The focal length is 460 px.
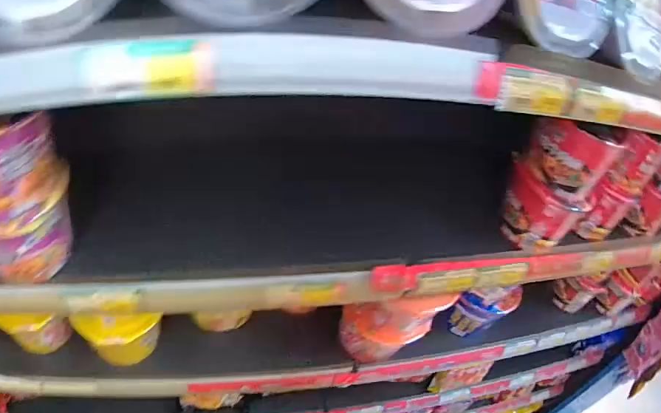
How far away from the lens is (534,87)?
37.7 cm

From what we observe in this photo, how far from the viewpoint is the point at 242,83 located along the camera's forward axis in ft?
0.986

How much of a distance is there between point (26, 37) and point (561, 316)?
1051mm

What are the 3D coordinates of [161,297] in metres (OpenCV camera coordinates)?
(-0.179, 0.098, 0.456)

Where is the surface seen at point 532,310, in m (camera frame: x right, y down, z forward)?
(0.461, 0.213, 0.920)

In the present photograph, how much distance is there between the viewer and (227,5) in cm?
28.8

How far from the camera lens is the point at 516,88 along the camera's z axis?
1.207 ft

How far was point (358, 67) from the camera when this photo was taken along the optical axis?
32.6 centimetres

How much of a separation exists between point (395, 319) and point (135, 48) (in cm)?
50.8

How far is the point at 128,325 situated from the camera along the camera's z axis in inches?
23.73

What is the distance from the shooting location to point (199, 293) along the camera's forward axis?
18.21 inches

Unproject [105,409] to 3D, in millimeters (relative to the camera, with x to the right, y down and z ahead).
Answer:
(-444, 422, 779)

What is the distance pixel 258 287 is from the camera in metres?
0.484

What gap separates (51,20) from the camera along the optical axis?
10.07 inches
